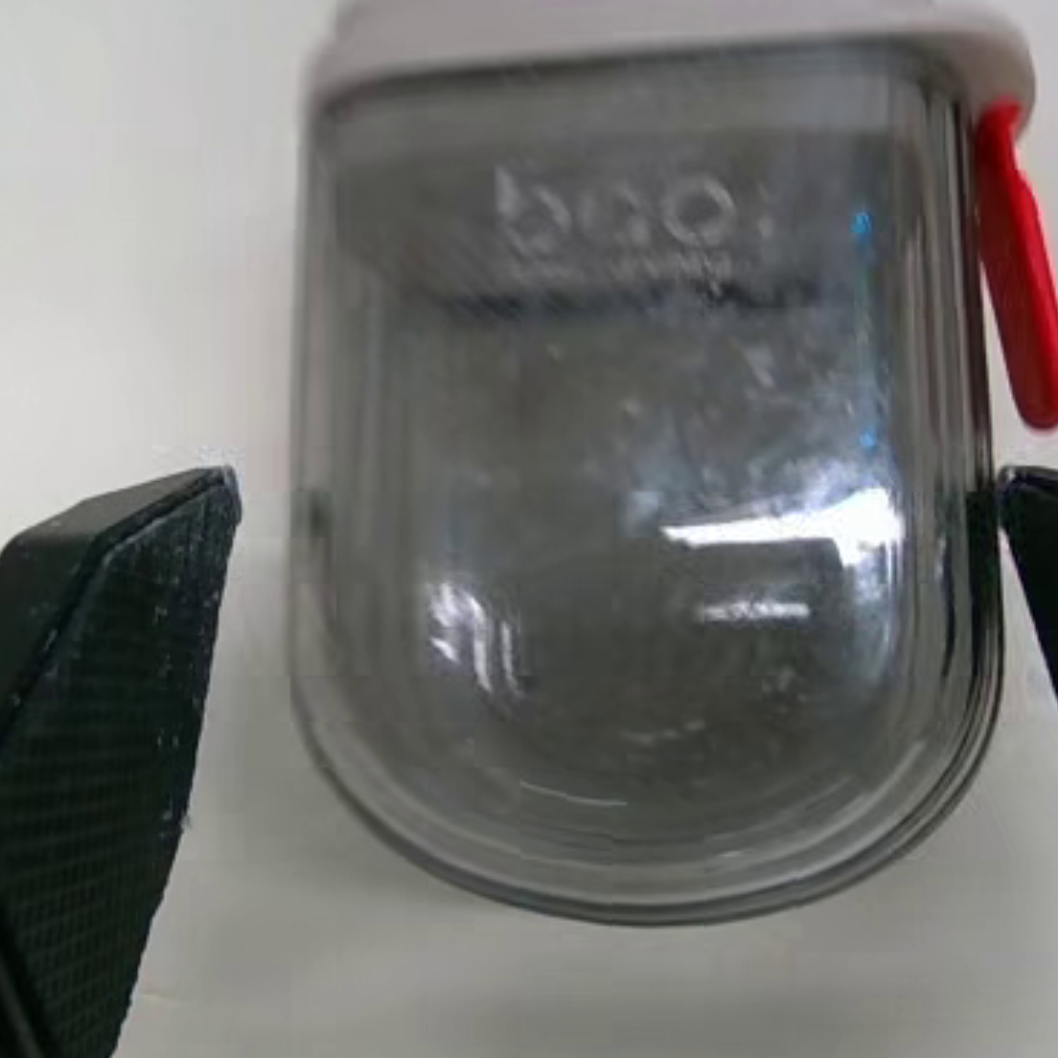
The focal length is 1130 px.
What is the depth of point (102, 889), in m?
0.07
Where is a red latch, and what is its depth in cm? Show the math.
Location: (1016, 257)
Edge pixels: (986, 117), (1052, 429)
Size in pixels = sqrt((1052 - 986)^2 + (429 - 117)^2) = 319 px
Real size ≈ 2.7 cm
Distance = focal length * real size / size in pixels = 1130 * 2.7 / 319 = 9.6 cm
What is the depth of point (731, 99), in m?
0.09
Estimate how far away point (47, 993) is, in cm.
6.4
